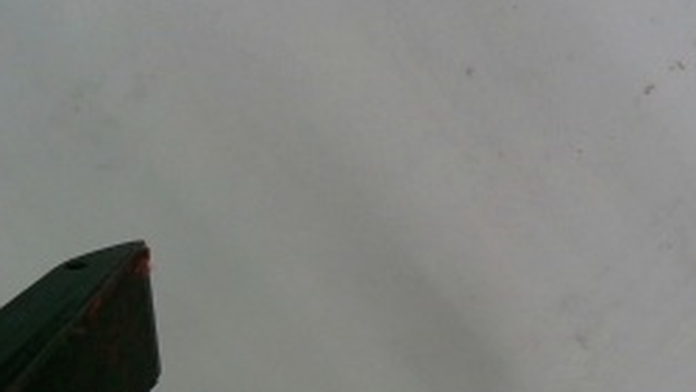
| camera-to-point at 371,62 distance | 7 inches |
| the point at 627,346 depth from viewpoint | 7 inches |
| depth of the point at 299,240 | 7 inches |
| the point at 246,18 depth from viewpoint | 7 inches |
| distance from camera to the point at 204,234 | 7 inches |
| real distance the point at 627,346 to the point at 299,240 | 4 inches |
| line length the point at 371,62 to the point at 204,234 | 3 inches |
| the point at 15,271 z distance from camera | 7 inches |
